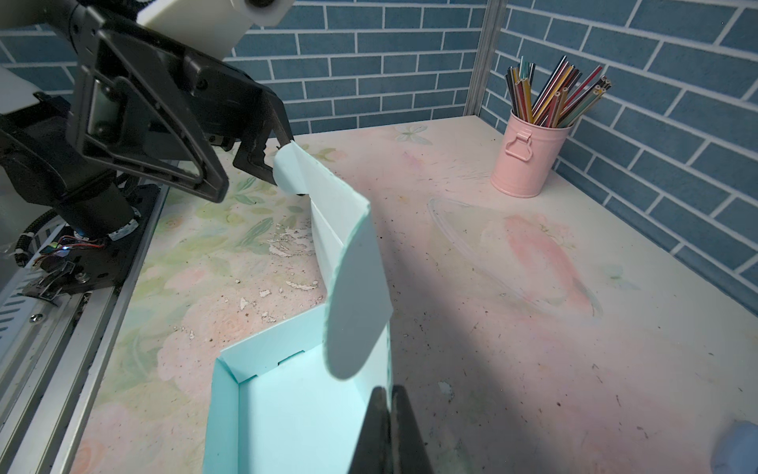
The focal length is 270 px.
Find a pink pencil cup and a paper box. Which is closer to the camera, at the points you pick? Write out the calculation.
Pink pencil cup: pixel (533, 143), depth ≈ 41.8 cm
Paper box: pixel (296, 379), depth ≈ 24.8 cm
Comparison: 24.8 < 41.8
Answer: paper box
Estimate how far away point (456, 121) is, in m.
0.705
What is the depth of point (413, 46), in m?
0.640
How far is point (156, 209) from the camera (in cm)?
41.9
